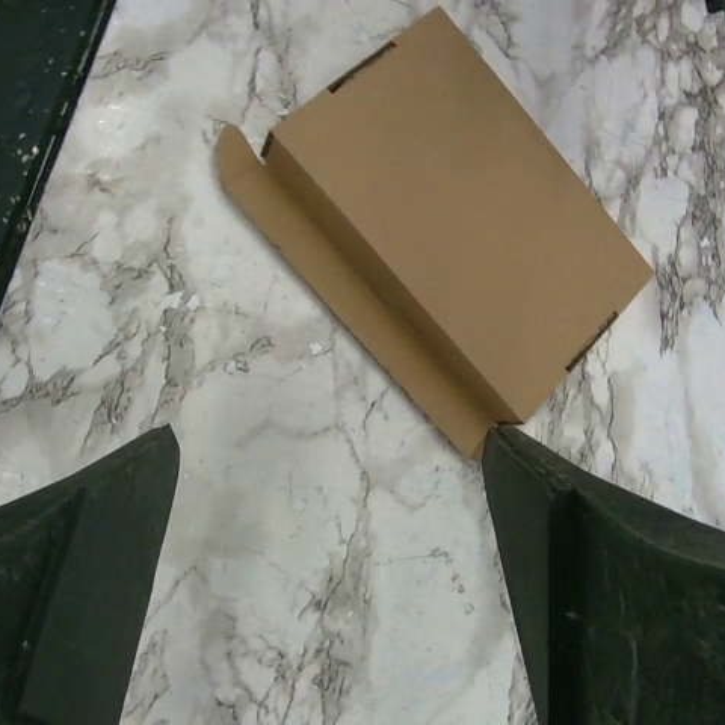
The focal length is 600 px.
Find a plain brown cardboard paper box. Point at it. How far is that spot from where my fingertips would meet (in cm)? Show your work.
Where the fingertips would meet: pixel (329, 438), depth ≈ 14.9 cm
Plain brown cardboard paper box: pixel (411, 192), depth ≈ 31.1 cm
Ahead = object depth − fingertip depth = 31.1 − 14.9 = 16.2 cm
Right of the fingertips ≈ 3.6 cm
Down from the fingertips ≈ -10.9 cm
Straight-line distance = √(ahead² + right² + down²) = √(16.2² + 3.6² + (-10.9)²) = 19.9 cm
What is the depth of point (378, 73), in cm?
31.4
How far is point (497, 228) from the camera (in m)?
0.324
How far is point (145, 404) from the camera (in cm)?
29.2
